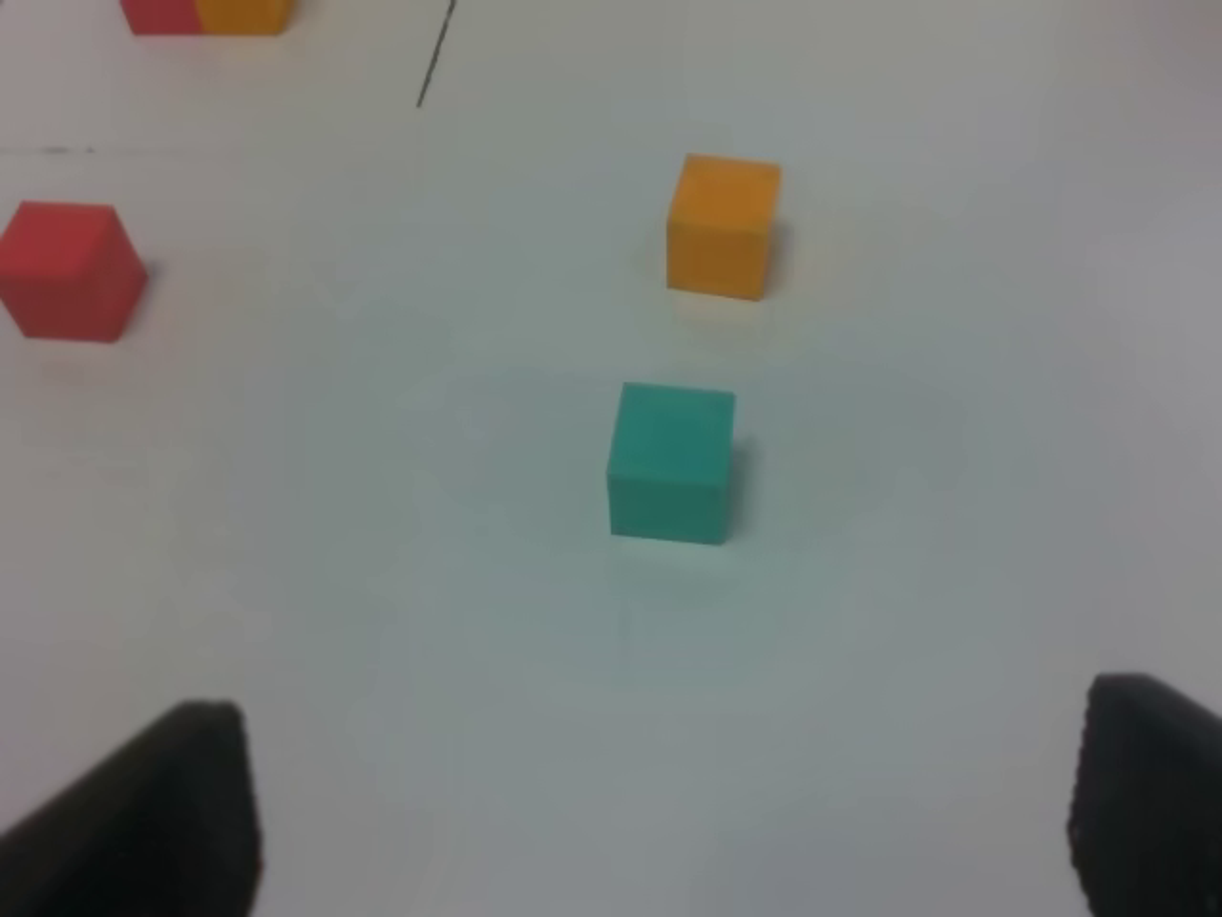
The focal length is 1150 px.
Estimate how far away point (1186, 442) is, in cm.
42.5
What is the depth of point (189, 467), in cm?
44.0
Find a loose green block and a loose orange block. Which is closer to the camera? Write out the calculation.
Loose green block: at (671, 465), depth ≈ 38.7 cm
Loose orange block: at (724, 224), depth ≈ 45.6 cm
Depths: 38.7 < 45.6
Closer: loose green block
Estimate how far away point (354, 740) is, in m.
0.37
